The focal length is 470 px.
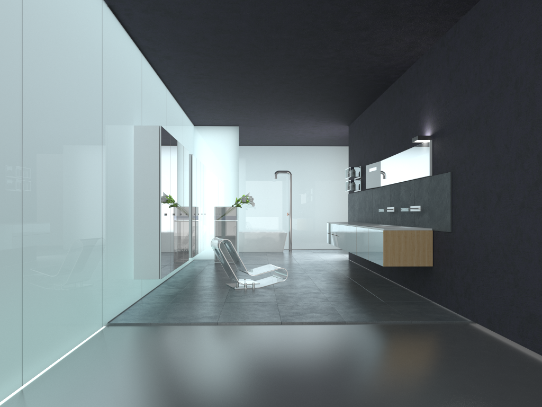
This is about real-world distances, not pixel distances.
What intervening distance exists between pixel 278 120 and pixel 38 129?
9.12 meters

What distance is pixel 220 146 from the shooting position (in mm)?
13250

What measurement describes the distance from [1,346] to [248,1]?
4.38 meters

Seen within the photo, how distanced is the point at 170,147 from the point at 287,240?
1010 centimetres

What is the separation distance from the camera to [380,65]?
7899 millimetres

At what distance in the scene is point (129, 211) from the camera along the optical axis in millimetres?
6552

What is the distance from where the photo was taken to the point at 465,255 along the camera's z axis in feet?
19.2

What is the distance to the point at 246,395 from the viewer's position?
3.43 metres

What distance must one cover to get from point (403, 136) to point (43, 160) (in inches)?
245

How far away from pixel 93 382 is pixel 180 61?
5.52 metres

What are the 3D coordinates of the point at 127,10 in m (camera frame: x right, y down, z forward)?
(-1.76, -2.48, 5.75)

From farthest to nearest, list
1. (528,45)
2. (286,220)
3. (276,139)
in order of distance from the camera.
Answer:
(286,220)
(276,139)
(528,45)

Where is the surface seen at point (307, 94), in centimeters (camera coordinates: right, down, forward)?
(77, -248, 979)

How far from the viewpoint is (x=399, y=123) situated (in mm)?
8580

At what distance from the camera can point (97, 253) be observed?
5.23 meters

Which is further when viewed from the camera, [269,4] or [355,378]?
[269,4]

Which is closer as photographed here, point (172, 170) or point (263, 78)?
point (172, 170)

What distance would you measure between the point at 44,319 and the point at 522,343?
14.5ft

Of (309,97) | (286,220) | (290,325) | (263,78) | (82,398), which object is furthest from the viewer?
(286,220)

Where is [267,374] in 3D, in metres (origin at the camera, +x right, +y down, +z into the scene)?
(-0.03, 1.32, 3.85)

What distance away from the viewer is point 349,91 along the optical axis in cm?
958

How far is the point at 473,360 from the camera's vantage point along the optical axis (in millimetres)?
4228
